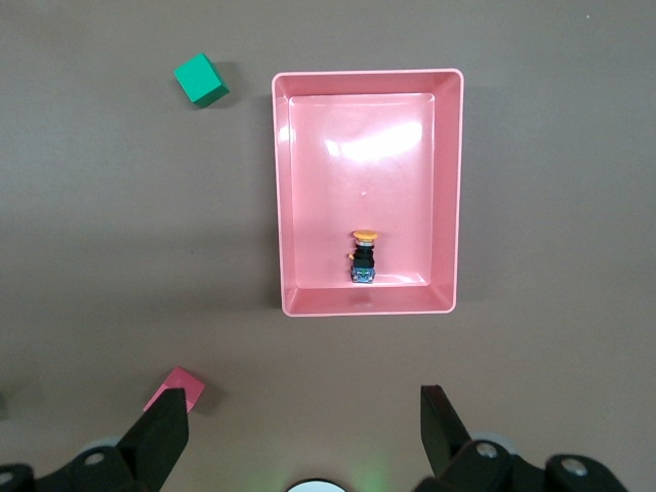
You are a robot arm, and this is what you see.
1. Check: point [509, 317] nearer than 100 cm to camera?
Yes.
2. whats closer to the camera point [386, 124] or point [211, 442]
Point [386, 124].
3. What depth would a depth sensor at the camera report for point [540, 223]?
Approx. 62.4 cm.
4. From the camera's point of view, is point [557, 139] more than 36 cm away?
Yes.
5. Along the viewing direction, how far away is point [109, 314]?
Approx. 65.7 cm.
